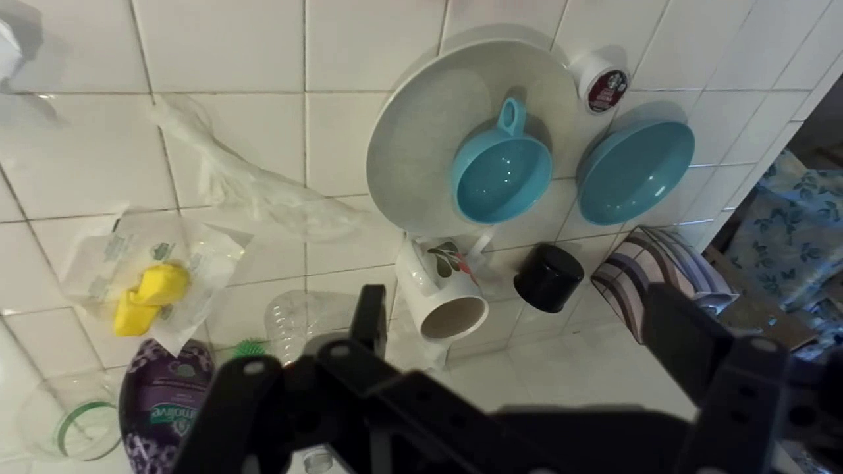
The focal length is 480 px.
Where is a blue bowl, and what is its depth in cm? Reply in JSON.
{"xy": [635, 170], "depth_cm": 57.9}
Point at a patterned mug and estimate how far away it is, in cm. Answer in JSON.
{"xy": [448, 290], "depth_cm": 50.1}
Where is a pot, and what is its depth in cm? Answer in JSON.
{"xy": [548, 277], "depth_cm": 60.6}
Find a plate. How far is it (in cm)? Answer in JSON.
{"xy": [415, 151], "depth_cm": 47.3}
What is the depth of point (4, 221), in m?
0.396
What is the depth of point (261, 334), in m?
0.590
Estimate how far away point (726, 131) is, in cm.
61.6
